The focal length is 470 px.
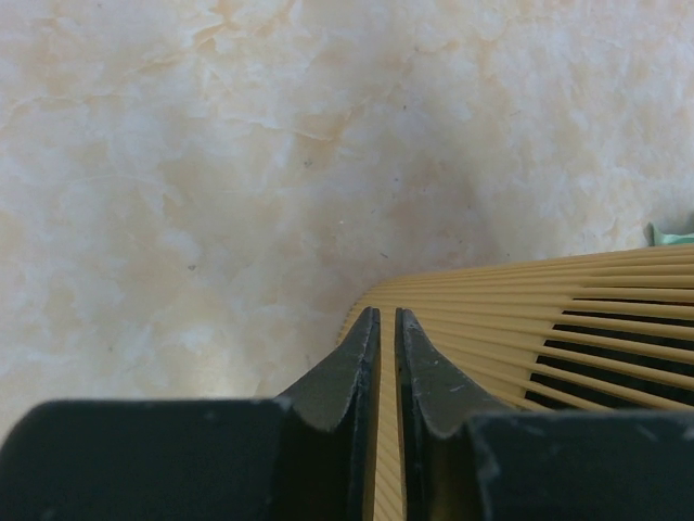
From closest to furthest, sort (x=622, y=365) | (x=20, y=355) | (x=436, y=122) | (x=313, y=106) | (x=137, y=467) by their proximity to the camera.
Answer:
(x=137, y=467) → (x=622, y=365) → (x=20, y=355) → (x=313, y=106) → (x=436, y=122)

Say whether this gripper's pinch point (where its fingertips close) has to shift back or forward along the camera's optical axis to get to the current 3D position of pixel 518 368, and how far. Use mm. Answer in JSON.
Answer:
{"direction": "forward", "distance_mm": 28}

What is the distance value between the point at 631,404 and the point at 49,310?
28.4 centimetres

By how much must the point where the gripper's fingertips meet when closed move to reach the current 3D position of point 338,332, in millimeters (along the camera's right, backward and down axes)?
(-18, -179, 31)

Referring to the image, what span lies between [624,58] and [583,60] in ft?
0.18

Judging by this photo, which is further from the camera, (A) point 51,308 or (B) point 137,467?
(A) point 51,308

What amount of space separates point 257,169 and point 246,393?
0.472 feet

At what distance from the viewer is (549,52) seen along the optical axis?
39.6 centimetres

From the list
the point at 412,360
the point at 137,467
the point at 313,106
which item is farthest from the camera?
the point at 313,106

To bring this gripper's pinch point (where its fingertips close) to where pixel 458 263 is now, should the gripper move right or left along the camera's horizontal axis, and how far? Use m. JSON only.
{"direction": "right", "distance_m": 0.074}

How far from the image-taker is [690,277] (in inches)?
5.83

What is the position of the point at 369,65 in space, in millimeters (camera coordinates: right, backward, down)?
(16, -337, -140)

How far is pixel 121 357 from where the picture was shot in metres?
0.28

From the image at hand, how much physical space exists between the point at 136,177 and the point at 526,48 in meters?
0.32

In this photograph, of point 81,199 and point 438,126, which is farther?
point 438,126

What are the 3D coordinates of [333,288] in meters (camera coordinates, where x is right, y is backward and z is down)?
(-0.009, -0.327, 0.019)

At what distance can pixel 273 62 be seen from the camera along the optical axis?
31.3 centimetres

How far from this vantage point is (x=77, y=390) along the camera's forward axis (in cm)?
27.4

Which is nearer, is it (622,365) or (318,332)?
(622,365)

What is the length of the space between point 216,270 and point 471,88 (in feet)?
0.79

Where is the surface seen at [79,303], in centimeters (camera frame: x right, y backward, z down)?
(-14.9, -27.5, 2.4)

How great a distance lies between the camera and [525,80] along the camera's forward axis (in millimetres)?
386

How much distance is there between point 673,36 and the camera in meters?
0.46

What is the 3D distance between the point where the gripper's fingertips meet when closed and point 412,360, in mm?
53

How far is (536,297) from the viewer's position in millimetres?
201

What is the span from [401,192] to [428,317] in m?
0.13

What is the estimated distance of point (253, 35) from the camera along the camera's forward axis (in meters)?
0.31
